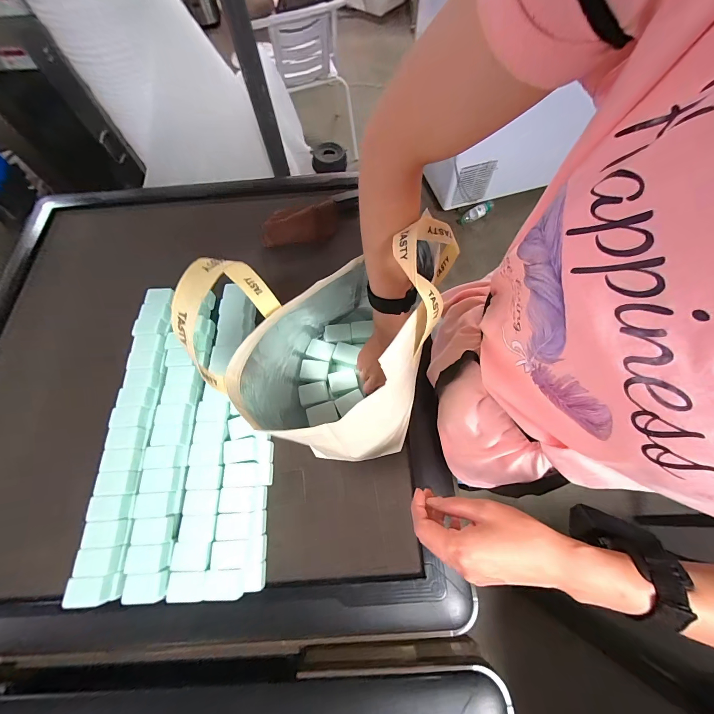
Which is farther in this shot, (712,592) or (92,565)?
(92,565)

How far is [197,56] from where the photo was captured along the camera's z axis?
1.128m

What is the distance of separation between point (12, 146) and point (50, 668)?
1909mm

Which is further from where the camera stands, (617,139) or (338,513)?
(338,513)

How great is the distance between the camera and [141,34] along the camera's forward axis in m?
0.968

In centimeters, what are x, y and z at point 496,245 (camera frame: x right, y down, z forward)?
(77.5, -62.2, 171.9)

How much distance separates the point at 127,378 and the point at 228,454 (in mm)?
247

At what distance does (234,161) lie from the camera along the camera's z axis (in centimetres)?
152.8

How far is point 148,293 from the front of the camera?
0.629m

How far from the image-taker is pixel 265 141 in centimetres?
120.0

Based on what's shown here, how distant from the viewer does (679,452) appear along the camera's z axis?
0.153 meters

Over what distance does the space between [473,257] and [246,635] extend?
183.6 centimetres

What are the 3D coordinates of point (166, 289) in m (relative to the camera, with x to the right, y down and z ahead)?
(-0.392, -0.140, 0.636)

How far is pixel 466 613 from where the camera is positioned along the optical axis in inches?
17.17

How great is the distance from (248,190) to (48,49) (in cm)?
90.7

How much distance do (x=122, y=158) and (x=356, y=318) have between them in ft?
4.565

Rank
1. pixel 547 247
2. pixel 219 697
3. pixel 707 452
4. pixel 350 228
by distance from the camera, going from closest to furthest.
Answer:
pixel 707 452 < pixel 547 247 < pixel 219 697 < pixel 350 228

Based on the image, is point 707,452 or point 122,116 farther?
point 122,116

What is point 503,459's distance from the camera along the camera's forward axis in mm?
378

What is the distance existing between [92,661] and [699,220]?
0.772 m

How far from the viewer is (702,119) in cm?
11.5

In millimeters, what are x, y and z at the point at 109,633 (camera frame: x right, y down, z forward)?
(-352, 393, 439)

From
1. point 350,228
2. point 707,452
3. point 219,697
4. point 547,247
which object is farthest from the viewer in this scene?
point 350,228
